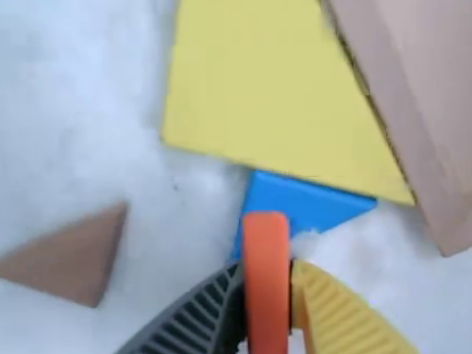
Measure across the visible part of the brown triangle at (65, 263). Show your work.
Physical size ≈ 2.4 cm
Endpoints: (52, 231), (84, 305)
Apparent size = √((84 - 52)² + (305 - 231)²) = 81 px
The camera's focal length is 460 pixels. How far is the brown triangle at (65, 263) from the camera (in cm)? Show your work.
Distance = focal length × physical size / apparent size = 460 × 2.4 / 81 = 13.6 cm
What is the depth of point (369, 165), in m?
0.120
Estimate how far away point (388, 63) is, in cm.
11.0
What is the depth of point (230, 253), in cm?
13.7
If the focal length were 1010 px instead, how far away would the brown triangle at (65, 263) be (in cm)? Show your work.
Distance = focal length × physical size / apparent size = 1010 × 2.4 / 81 = 29.9 cm
